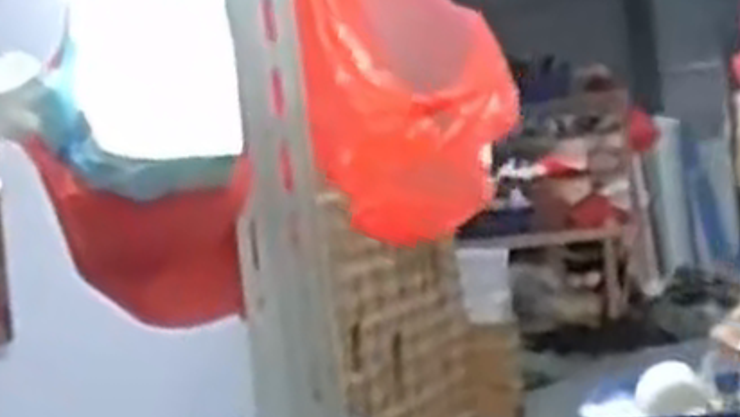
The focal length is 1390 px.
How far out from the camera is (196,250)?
2.343 feet

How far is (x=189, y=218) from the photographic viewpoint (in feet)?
2.303

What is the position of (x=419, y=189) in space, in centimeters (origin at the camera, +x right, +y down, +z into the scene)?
(2.4, -0.9, 66.8)

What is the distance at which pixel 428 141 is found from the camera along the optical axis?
0.644m

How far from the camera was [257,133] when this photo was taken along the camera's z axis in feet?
2.262

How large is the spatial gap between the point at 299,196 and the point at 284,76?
0.202 feet

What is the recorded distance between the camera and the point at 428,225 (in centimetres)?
69.3

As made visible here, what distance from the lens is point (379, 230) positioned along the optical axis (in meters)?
0.705

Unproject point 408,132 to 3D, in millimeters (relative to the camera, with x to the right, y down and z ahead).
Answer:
(18, -36, 644)

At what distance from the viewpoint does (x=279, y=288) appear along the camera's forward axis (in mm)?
709

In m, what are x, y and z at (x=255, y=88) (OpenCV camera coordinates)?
(-0.057, -0.060, 0.691)

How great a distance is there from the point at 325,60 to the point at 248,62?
0.176 feet

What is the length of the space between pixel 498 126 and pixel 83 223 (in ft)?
0.660

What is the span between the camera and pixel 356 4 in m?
0.669

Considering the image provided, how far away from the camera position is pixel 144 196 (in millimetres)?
606
